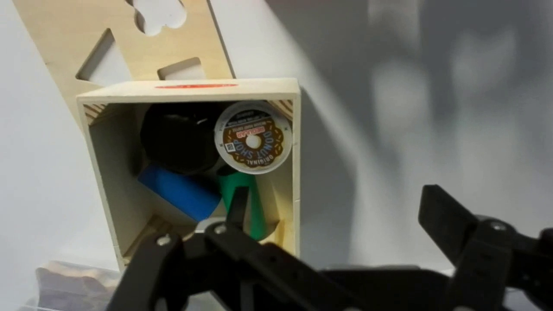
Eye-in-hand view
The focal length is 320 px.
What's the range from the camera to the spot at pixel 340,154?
Around 261 mm
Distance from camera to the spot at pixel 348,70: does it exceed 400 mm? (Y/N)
N
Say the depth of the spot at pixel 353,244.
Around 290 mm
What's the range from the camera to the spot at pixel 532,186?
Around 264 mm
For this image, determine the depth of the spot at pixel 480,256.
Around 91 mm
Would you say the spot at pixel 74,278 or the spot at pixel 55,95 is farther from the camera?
The spot at pixel 74,278
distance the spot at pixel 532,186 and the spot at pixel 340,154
Around 163 mm
